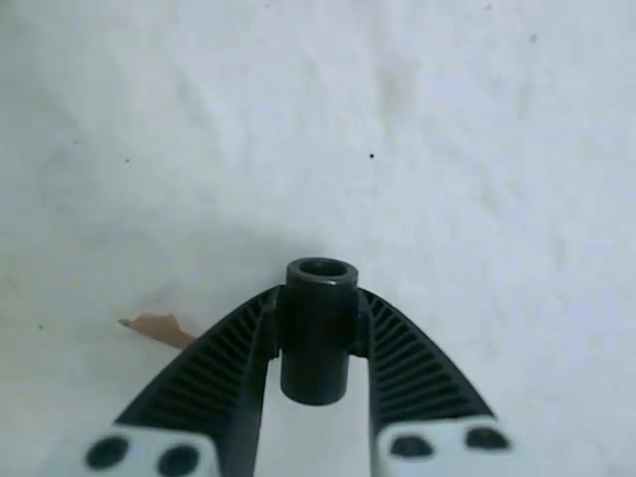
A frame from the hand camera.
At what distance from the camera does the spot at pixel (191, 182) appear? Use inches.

5.2in.

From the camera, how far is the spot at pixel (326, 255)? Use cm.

13.9cm.

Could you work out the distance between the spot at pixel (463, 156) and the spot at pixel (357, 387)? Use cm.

8.1cm.

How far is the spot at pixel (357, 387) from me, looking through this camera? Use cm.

14.9cm.

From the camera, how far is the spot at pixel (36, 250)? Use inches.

5.3in.

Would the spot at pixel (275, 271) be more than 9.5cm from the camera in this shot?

Yes.

